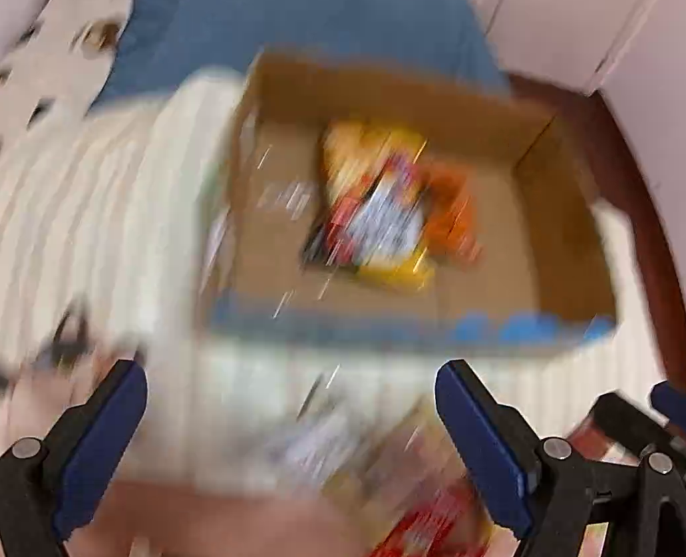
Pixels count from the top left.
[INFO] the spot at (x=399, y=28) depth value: 105.6 centimetres
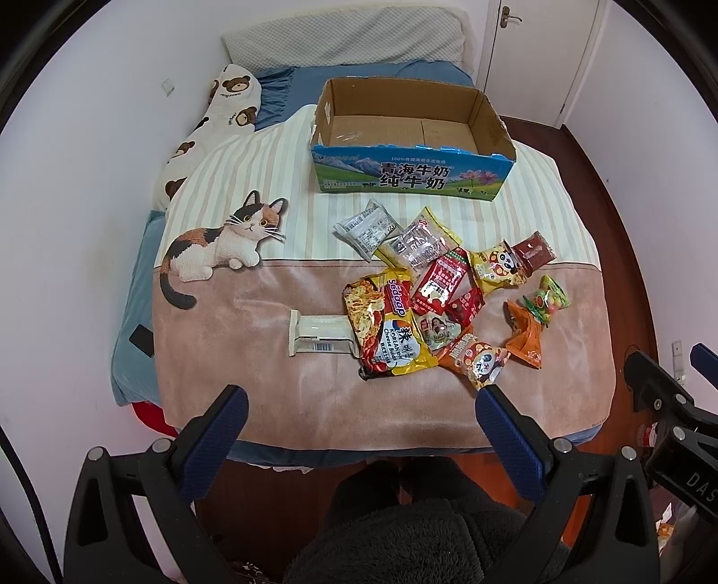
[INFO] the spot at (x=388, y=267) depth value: 44.0 centimetres
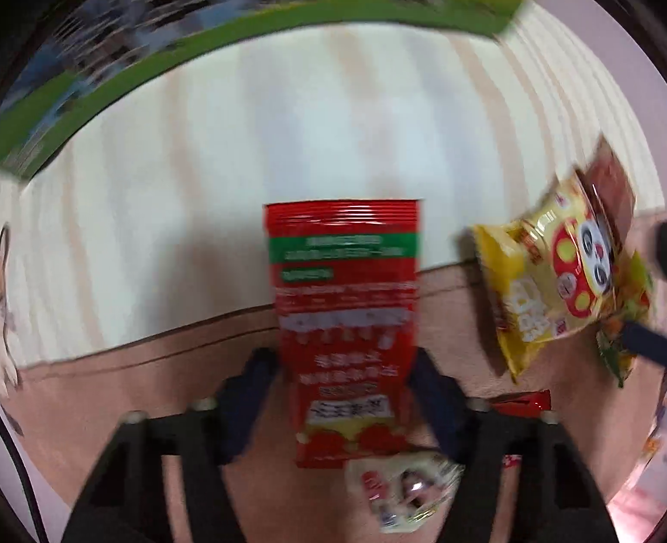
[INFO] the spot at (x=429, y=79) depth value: 9.9 centimetres
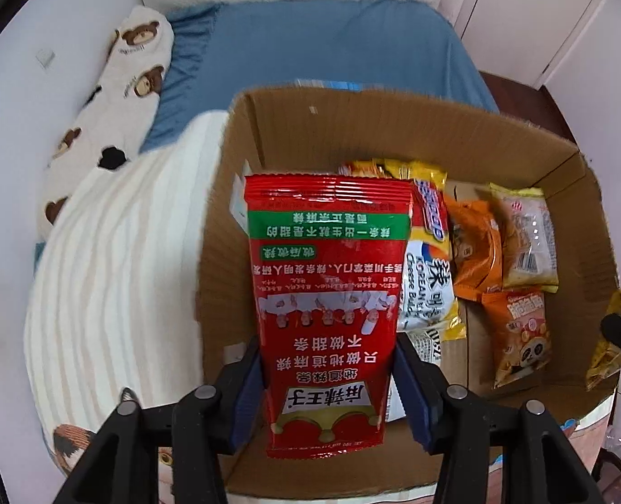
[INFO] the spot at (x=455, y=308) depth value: 20.9 centimetres
